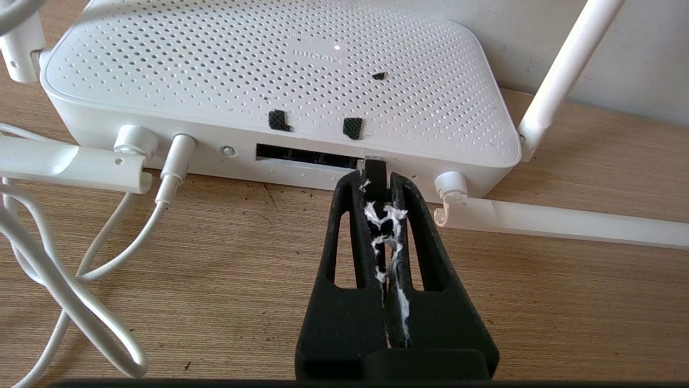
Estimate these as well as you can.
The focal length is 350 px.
Prompt: I'd like the distance from the camera to the spot at pixel 630,290. Answer in cm. Digits only.
Response: 17.6

Prompt: What is the depth value of the spot at pixel 219,39? Answer in cm. Digits only.
Response: 16.0

Prompt: I'm wondering how far the spot at pixel 431,157 is from the spot at pixel 311,331. Answer in cm. Digits only.
Response: 10.3

Prompt: Is it the spot at pixel 431,157 or the spot at pixel 471,45 that's farther from the camera?
Response: spot at pixel 471,45

Prompt: Is the spot at pixel 104,95 less than 27 centimeters away from where the picture was taken? (Y/N)
Response: Y

Prompt: Measure how far the spot at pixel 630,290 and the spot at pixel 219,39 are from each other. Answer in cm. Digits only.
Response: 23.6

Prompt: How far does the spot at pixel 129,224 lie from the point of view of this shot? Answer in cm. Digits only.
Response: 14.3

Prompt: Give me the range from the camera to the spot at pixel 311,331. Answer in cm. Digits only.
Response: 7.2

